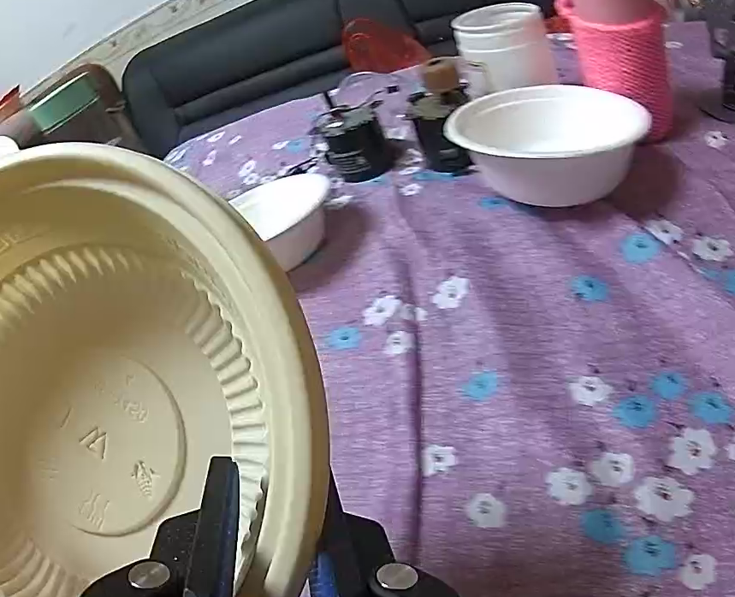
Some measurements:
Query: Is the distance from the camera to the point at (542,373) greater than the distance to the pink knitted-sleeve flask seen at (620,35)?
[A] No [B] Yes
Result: [A] No
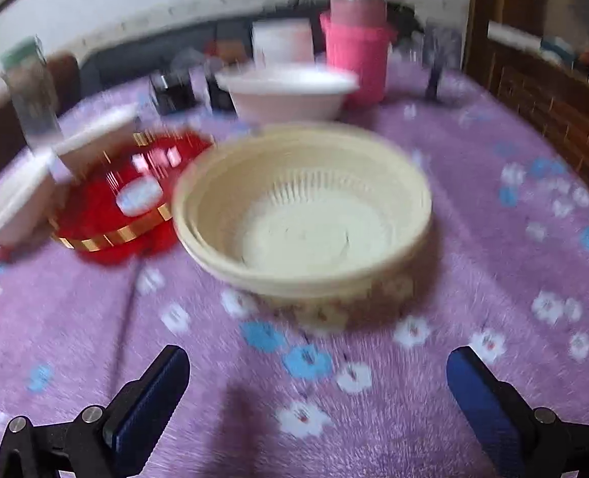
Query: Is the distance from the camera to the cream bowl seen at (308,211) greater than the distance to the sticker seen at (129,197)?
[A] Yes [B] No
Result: [B] No
